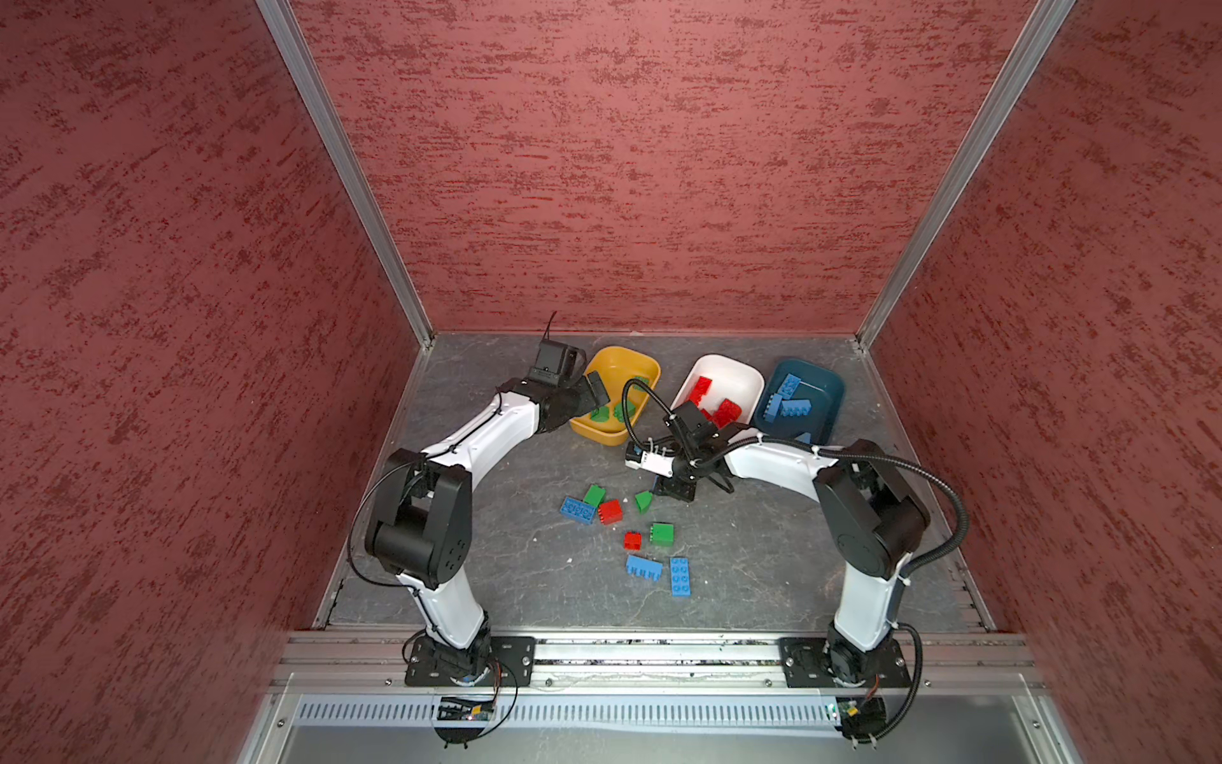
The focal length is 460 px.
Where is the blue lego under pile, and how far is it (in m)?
(582, 513), 0.910 m
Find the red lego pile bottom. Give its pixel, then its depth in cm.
(611, 512), 91.8 cm
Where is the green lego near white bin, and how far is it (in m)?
(620, 409), 0.826 m
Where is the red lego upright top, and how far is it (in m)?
(727, 412), 1.050 m
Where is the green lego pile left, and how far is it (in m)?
(594, 494), 0.922 m
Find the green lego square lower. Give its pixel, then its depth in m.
(661, 534), 0.877 m
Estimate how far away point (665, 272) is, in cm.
110.4
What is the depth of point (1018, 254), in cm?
78.7
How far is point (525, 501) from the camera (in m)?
0.945
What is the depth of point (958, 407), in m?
0.928
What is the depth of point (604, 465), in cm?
99.6
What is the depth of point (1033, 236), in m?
0.760
